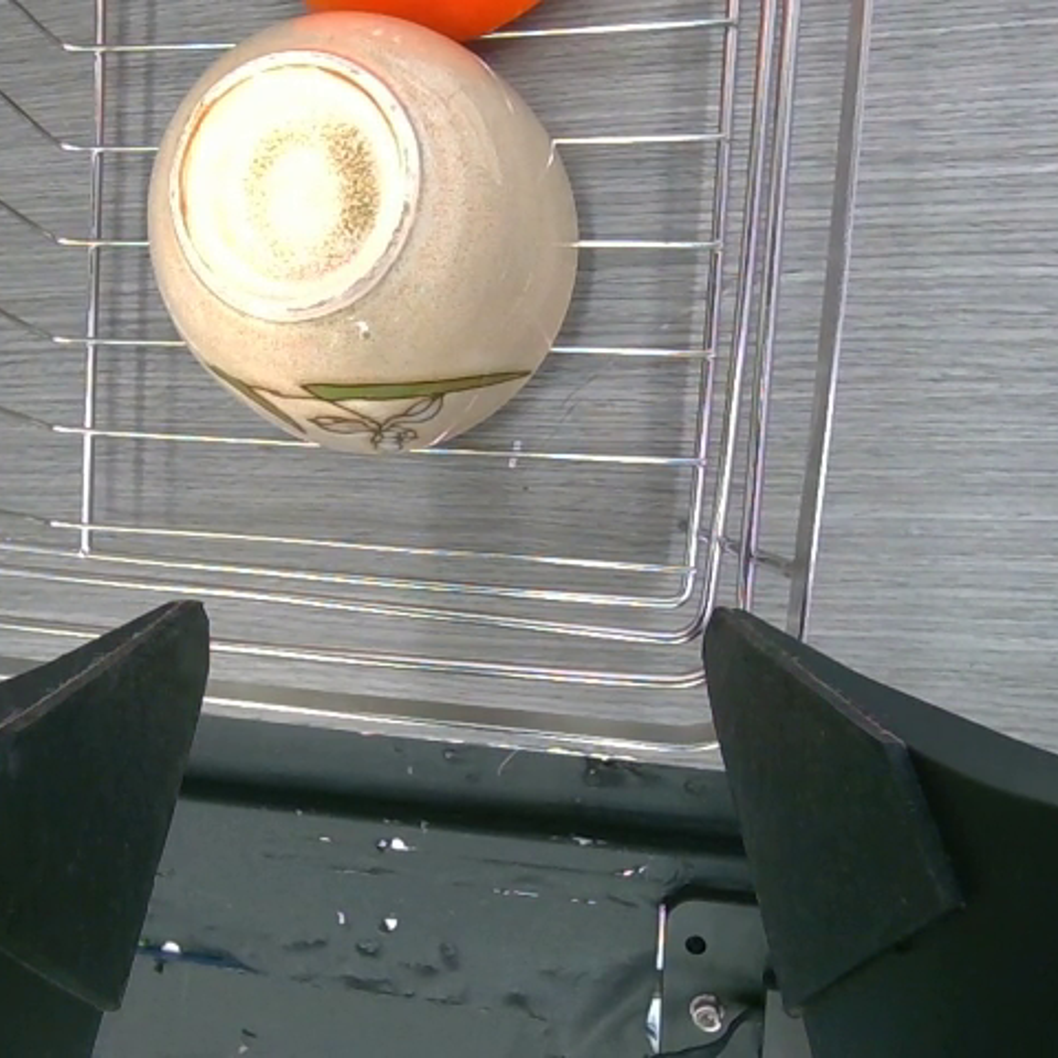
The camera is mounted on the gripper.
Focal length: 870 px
How wide do my fingers need to spread to hold the cream bowl at (364,219)? Use a full sentence.
The physical width of the cream bowl at (364,219) comes out to 10.2 centimetres.
Which one is closer to the lens, the cream bowl at (364,219) or the rack at (3,461), in this image? Use a full sentence.
In the depth comparison of the cream bowl at (364,219) and the rack at (3,461), the closer one is the cream bowl.
Give me the direct distance from the cream bowl at (364,219) to the rack at (3,461). Use a full sentence.
The Euclidean distance from the cream bowl at (364,219) to the rack at (3,461) measures 20.2 centimetres.
